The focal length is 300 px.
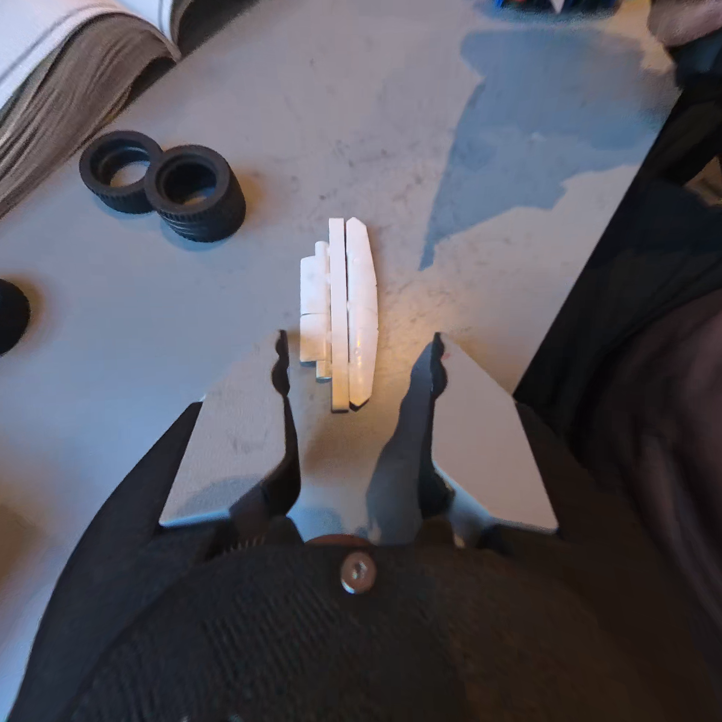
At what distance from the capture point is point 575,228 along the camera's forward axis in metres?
0.174

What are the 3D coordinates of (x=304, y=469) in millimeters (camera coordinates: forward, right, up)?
(141, -27, -51)

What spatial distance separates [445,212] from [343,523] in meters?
0.173

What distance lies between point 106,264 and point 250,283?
7.7 cm

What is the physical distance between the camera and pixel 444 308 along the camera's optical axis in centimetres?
16.2

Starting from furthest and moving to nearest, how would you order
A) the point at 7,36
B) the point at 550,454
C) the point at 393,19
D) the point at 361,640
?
1. the point at 393,19
2. the point at 7,36
3. the point at 550,454
4. the point at 361,640

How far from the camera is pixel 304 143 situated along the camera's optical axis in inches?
7.19

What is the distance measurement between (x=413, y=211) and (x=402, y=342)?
7.8 centimetres

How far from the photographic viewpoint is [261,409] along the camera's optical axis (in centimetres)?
8.8

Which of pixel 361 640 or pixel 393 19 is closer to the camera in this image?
pixel 361 640

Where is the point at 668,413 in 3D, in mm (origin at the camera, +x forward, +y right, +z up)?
(185, 187, -32)

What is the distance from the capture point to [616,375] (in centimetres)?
22.9

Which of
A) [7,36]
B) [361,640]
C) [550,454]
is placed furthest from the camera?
[7,36]

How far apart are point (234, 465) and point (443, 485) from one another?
49mm

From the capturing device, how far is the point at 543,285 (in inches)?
6.54

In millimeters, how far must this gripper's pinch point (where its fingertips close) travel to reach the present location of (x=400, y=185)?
95

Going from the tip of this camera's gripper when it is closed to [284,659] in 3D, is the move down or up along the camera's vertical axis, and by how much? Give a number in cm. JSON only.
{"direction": "down", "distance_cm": 5.5}

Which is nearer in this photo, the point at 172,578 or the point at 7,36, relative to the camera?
the point at 172,578

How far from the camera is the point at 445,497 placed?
6.9 cm

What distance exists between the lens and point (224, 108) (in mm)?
186

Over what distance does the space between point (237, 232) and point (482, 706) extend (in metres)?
0.192

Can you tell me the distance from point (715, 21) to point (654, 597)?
236 mm

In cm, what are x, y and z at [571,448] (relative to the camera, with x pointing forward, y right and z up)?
(23.7, 16.5, -6.8)

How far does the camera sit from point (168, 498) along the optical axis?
65 millimetres

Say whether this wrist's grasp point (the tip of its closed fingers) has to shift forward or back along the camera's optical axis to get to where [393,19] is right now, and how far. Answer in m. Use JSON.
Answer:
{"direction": "forward", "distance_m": 0.054}

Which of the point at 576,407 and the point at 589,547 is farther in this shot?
the point at 576,407

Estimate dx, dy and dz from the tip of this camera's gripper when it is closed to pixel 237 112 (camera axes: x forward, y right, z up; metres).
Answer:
(0.033, -0.075, 0.137)
